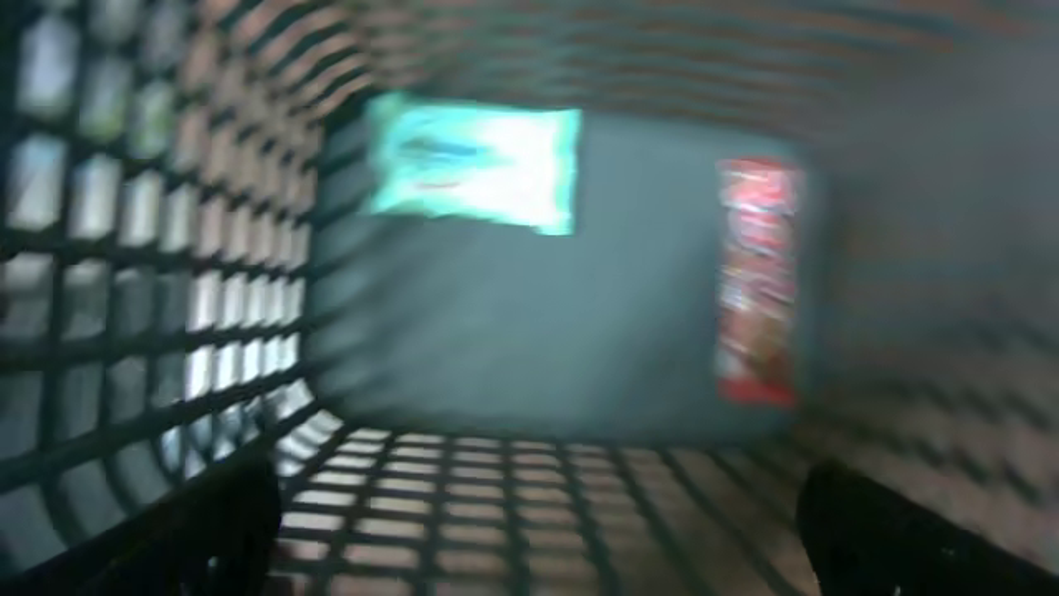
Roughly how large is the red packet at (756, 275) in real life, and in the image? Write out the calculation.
True size ≈ 18.0 cm
Edges: (755, 402), (758, 159)
Apparent size = √((758 - 755)² + (402 - 159)²) = 243 px
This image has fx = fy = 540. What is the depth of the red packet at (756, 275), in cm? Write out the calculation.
Depth = focal length × true size / apparent size = 540 × 18.0 / 243 = 40.0 cm
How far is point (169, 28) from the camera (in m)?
0.21
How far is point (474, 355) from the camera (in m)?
0.38
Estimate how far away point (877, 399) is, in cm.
35.8
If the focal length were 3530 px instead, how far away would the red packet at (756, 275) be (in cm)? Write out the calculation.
Depth = focal length × true size / apparent size = 3530 × 18.0 / 243 = 261.5 cm
